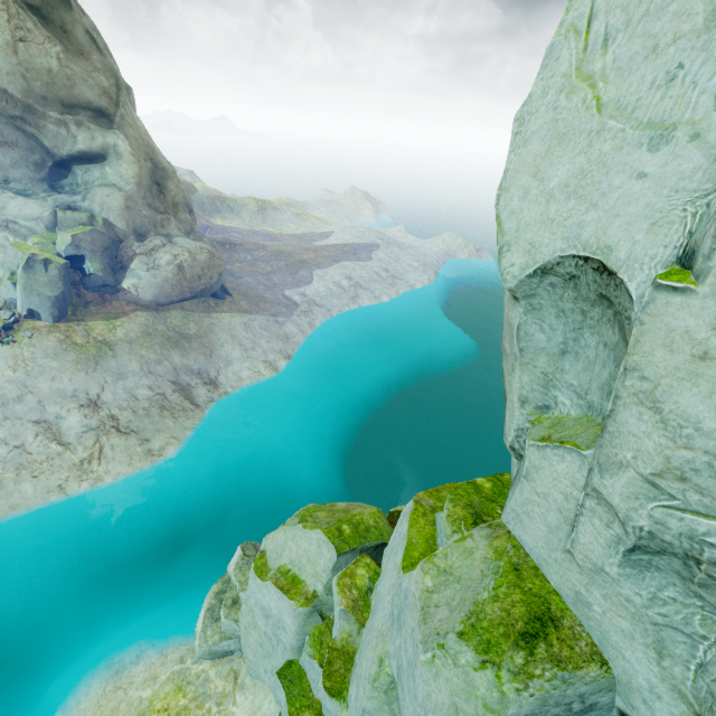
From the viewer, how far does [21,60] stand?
2508cm

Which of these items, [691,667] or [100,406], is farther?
[100,406]

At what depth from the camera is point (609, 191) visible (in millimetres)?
2477

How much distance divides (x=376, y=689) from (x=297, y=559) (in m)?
5.75

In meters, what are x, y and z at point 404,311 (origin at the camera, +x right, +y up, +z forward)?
(6.07, 6.07, 46.78)

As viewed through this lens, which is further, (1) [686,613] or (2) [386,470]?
(2) [386,470]

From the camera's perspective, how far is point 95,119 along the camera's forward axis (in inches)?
1132

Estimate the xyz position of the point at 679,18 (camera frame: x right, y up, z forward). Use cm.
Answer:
(196, 207, 218)

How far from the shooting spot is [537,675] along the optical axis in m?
3.20

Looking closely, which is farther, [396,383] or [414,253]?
[414,253]

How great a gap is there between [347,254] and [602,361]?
170 feet

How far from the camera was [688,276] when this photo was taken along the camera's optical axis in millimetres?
1909

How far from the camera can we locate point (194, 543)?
874 inches

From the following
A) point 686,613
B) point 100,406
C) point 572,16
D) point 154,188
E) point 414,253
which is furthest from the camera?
point 414,253

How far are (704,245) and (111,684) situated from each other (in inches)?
830

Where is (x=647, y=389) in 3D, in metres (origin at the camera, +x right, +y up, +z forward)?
(1.71, -0.19, 2.12)

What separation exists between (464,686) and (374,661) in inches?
109

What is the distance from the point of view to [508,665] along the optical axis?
3.29m

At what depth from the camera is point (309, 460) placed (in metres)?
25.9

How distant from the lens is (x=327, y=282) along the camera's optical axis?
44.7 meters

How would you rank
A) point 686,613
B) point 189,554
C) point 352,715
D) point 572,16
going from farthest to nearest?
1. point 189,554
2. point 352,715
3. point 572,16
4. point 686,613

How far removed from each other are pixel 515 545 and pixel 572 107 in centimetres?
426

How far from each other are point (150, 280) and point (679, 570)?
32.2 meters
